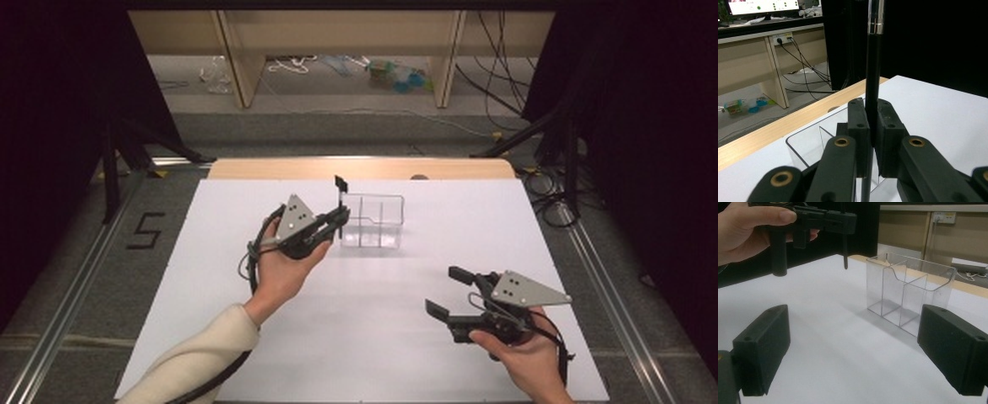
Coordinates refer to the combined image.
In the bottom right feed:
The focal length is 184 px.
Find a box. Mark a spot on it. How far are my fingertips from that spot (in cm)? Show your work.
Where the fingertips would meet: pixel (851, 317), depth ≈ 11.2 cm
Box: pixel (907, 286), depth ≈ 26.7 cm
Ahead = object depth - fingertip depth = 26.7 - 11.2 = 15.5 cm
Right of the fingertips ≈ 9.4 cm
Down from the fingertips ≈ -3.3 cm
Total distance = √(ahead² + right² + down²) = √(15.5² + 9.4² + (-3.3)²) = 18.4 cm
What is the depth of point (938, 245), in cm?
169.3
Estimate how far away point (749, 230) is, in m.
0.238
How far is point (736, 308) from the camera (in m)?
0.405
